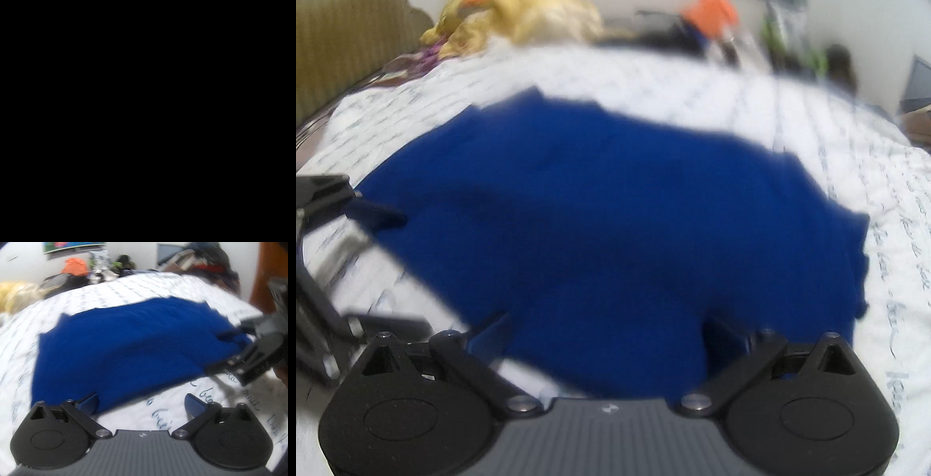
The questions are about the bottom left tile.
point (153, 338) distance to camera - 207 millimeters
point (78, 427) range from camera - 59 millimeters
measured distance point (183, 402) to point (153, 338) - 110 millimeters
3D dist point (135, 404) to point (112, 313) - 214 millimeters
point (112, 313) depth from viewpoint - 278 millimeters
